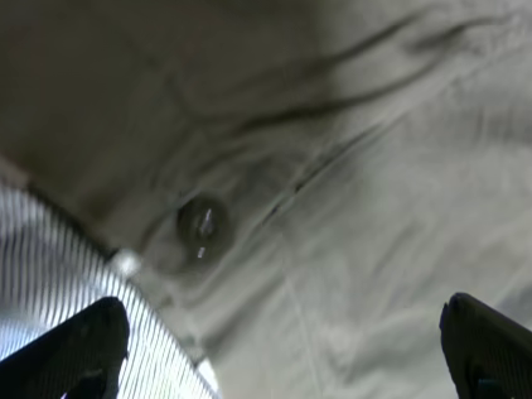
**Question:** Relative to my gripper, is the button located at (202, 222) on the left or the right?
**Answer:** Left

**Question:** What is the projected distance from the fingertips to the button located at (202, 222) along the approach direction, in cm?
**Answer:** 3.6 cm

